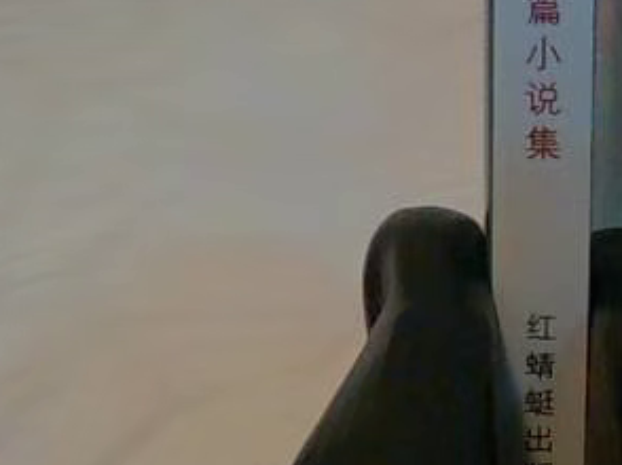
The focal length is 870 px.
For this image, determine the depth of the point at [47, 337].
346 mm.

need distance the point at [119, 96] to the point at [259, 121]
94 mm.

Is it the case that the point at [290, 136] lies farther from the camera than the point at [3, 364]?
Yes.

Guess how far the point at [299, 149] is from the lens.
387 mm.

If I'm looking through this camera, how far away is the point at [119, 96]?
468 mm.

